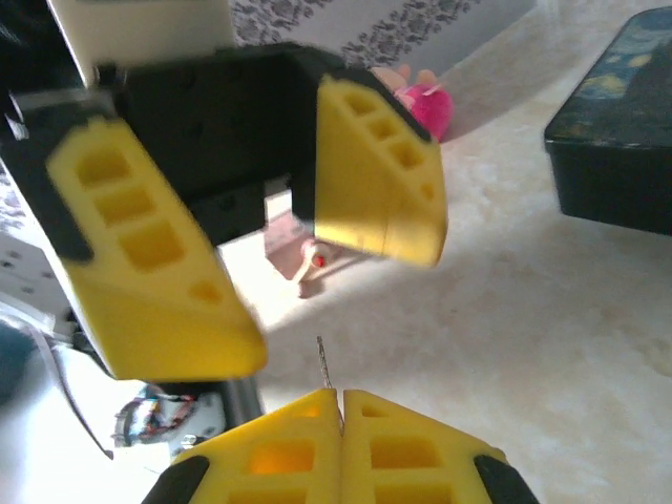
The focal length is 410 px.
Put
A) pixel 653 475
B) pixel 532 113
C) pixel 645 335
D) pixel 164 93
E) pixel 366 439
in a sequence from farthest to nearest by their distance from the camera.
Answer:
pixel 532 113 → pixel 645 335 → pixel 653 475 → pixel 164 93 → pixel 366 439

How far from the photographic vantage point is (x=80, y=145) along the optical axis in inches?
3.62

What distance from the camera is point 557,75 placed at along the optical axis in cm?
50.6

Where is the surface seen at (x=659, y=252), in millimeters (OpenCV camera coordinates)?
(241, -3, 304)

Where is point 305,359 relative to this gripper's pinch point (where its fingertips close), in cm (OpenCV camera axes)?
(-3.1, 6.5, 31.0)

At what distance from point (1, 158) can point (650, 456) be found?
1.045 feet

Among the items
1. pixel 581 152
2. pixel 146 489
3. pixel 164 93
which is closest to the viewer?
pixel 164 93

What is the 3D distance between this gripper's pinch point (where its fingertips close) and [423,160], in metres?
0.077

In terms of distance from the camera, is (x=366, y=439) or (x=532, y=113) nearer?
(x=366, y=439)

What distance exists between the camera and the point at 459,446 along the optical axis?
0.066 meters

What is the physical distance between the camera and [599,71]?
1.103 feet

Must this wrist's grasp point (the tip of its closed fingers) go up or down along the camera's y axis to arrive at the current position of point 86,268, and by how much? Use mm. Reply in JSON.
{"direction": "up", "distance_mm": 33}

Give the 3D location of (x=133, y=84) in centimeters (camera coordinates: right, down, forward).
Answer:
(-5.7, -4.8, 11.5)

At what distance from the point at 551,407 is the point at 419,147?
230mm

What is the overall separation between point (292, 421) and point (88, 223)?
56 millimetres

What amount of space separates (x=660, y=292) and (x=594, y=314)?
0.146 ft

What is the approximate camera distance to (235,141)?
0.145 meters

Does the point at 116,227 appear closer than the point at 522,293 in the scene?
Yes

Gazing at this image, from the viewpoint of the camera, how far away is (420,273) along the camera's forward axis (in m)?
0.404

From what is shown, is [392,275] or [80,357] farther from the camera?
[80,357]

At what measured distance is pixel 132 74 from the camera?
0.114m

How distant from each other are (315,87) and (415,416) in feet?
0.336

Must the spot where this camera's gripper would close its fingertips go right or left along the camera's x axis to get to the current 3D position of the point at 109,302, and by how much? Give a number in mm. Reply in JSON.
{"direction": "left", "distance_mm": 43}

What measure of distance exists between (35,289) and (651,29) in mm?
549

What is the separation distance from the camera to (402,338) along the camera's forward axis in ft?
1.199

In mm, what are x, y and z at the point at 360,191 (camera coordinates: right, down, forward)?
(8, -21, 132)

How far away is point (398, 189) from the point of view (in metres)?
0.119
